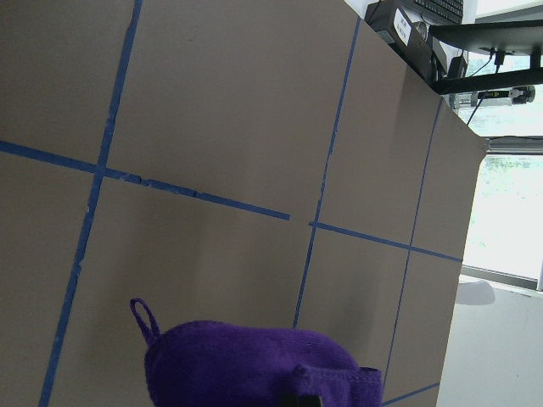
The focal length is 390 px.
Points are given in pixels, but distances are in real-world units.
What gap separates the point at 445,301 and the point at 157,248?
1030mm

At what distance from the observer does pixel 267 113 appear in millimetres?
600

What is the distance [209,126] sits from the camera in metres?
0.528

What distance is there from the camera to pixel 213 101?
1.730 feet

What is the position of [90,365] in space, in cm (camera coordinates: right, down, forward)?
(-20.7, 18.3, 44.9)

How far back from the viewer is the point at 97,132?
0.425 m

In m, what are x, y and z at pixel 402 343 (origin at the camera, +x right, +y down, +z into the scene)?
(0.343, 0.363, 1.036)

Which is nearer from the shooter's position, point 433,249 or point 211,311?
point 211,311

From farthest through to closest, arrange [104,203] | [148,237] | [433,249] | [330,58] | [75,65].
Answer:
[433,249] > [330,58] > [148,237] > [104,203] > [75,65]

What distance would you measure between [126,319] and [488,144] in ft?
4.165

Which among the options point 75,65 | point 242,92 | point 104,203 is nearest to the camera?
point 75,65

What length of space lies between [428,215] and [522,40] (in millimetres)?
458

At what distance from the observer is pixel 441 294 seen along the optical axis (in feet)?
3.921

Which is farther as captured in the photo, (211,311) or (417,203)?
(417,203)

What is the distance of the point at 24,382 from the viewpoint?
0.400m

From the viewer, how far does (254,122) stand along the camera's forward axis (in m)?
0.583

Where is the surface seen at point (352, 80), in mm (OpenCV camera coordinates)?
(152, -236, 745)

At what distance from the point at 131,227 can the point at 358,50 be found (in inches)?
21.25

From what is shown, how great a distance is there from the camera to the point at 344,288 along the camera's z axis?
808 mm

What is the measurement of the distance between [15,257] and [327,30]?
57.5 centimetres

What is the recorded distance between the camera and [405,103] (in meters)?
0.903

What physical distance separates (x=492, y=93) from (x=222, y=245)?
1076 mm

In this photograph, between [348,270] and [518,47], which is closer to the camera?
[348,270]
